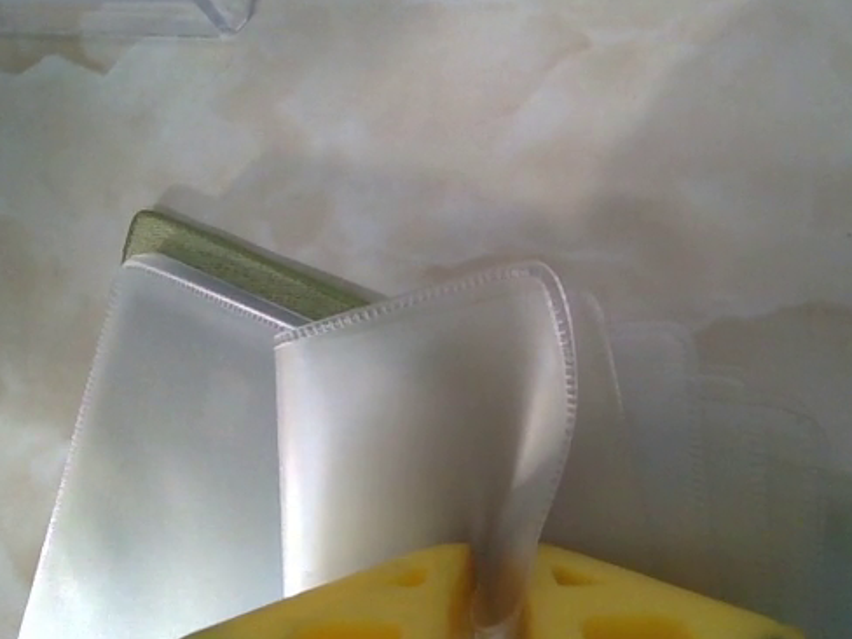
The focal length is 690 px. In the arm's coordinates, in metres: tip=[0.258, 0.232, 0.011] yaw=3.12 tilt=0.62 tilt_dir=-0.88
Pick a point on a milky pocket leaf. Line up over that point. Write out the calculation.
Milky pocket leaf: at (409, 449)
Spot straight below the gripper: (500, 574)
Offset right in the picture ≈ -0.015 m
Offset up in the picture ≈ 0.016 m
Picture right, in the arm's axes = (cos(yaw), sin(yaw)) = (cos(3.12), sin(3.12)) = (-1.000, 0.022)
Picture up, in the arm's axes = (-sin(yaw), cos(yaw)) = (-0.022, -1.000)
Move = offset right × picture right + offset up × picture up = -0.015 × (-1.000, 0.022) + 0.016 × (-0.022, -1.000) = (0.015, -0.016) m
Goal = tip + move = (0.258, 0.232) + (0.015, -0.016) = (0.273, 0.216) m
Length of the move = √(0.015² + (-0.016)²) = 0.022 m
Lined up before the move (within 0.02 m)? 0.022 ≥ 0.02, so no
